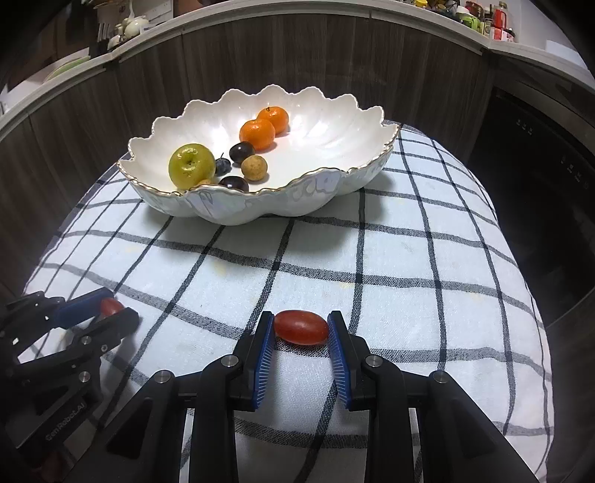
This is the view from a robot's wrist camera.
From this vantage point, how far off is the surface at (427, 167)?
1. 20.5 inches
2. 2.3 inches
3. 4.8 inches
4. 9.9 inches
4. 9.9 inches
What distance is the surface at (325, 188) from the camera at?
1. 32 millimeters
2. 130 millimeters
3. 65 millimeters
2. 130 millimeters
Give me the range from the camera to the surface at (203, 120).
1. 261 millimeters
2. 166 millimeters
1. 261 millimeters
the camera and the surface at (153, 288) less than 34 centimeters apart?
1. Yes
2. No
1. Yes
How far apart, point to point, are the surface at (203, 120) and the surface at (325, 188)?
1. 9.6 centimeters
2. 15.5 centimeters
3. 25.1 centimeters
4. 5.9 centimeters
3. 25.1 centimeters
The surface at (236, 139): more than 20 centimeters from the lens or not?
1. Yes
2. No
1. Yes
